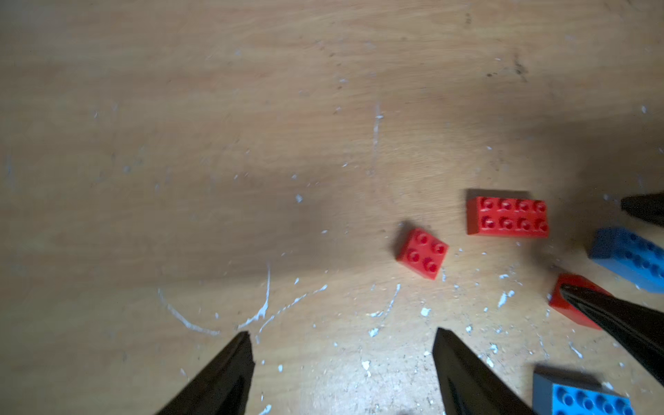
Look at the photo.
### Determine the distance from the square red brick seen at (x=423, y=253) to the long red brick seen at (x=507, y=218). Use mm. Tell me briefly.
The distance is about 83 mm.

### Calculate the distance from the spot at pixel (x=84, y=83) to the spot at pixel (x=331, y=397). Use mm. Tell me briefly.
Looks like 362 mm.

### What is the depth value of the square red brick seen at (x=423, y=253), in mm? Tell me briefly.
About 199 mm.

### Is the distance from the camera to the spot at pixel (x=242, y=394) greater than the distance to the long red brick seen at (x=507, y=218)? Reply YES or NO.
NO.

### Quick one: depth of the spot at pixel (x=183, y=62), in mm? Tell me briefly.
Approximately 239 mm.

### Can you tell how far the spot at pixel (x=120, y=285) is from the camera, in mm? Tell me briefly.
Looks like 200 mm.

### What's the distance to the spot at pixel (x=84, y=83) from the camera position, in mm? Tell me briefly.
Roughly 230 mm from the viewpoint.

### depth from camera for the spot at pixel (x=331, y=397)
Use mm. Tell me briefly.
Around 194 mm.

